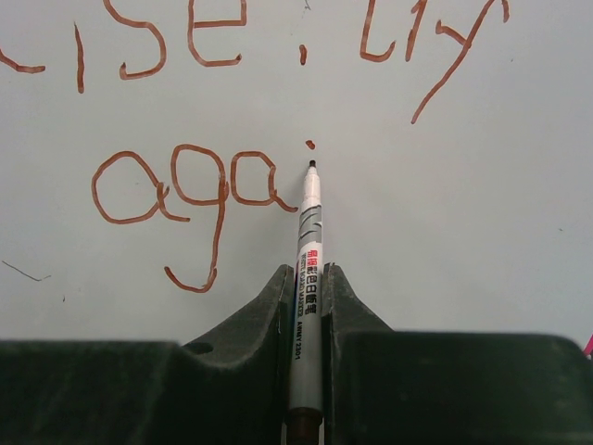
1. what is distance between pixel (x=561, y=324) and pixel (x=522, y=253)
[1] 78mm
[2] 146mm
[1]
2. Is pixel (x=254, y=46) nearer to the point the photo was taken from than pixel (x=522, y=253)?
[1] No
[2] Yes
[2]
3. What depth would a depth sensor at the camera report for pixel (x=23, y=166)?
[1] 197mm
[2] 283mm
[1]
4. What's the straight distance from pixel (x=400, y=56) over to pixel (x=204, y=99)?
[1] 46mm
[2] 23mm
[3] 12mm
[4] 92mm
[4]
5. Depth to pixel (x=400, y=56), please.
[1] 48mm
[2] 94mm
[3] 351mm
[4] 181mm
[4]
